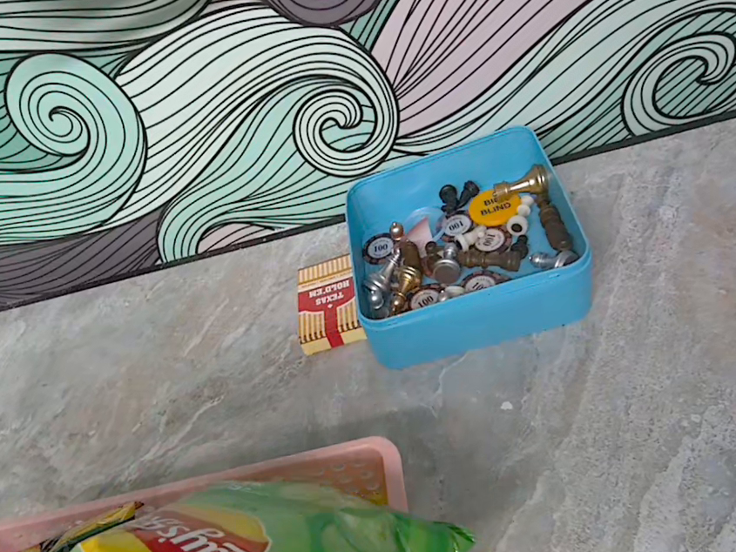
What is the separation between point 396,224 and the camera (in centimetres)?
57.7

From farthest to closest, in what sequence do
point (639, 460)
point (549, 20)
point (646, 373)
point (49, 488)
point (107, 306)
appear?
1. point (107, 306)
2. point (549, 20)
3. point (49, 488)
4. point (646, 373)
5. point (639, 460)

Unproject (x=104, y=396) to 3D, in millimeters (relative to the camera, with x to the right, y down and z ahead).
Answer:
(-273, 116, 568)

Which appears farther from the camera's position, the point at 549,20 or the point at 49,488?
the point at 549,20

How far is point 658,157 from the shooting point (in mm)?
578

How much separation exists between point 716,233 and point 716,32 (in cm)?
21.0

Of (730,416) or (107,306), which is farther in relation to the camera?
(107,306)

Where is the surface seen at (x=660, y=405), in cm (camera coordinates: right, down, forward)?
(20.0, 8.7, 42.7)

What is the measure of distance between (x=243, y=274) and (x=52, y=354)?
24.1 centimetres

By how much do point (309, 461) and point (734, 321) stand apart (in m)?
0.321

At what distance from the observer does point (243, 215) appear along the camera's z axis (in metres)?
0.709

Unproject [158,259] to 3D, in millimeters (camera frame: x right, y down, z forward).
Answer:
(-273, -19, 740)

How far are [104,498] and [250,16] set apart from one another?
0.438m

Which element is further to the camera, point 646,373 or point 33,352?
point 33,352

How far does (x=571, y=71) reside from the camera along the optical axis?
0.627 m

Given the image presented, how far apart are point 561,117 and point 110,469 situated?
56.0cm

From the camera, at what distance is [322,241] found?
64.9 cm

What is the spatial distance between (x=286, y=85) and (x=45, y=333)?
38.8cm

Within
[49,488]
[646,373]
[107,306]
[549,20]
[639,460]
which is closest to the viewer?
[639,460]

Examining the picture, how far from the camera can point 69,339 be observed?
2.104ft

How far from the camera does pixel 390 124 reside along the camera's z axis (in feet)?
2.131

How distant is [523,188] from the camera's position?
58.1 cm

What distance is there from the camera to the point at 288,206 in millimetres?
707
